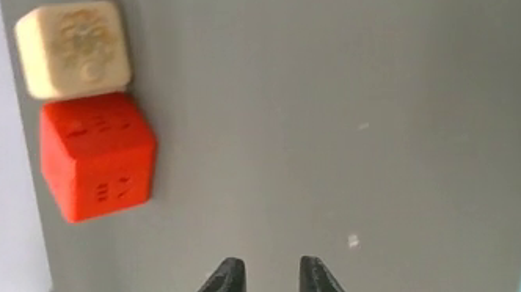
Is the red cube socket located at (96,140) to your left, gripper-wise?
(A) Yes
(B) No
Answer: A
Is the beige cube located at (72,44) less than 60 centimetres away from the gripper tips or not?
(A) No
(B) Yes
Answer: B
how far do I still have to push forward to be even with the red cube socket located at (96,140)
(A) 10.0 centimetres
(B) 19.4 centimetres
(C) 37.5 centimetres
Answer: B
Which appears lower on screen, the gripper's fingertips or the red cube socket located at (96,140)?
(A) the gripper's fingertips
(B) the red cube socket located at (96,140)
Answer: A
